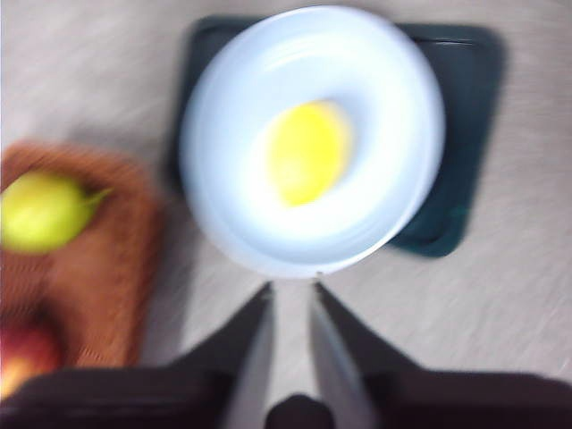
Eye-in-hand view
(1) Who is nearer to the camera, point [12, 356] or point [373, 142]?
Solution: point [373, 142]
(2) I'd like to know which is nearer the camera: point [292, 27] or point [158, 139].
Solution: point [292, 27]
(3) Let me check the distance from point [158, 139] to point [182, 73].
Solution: 6.7 centimeters
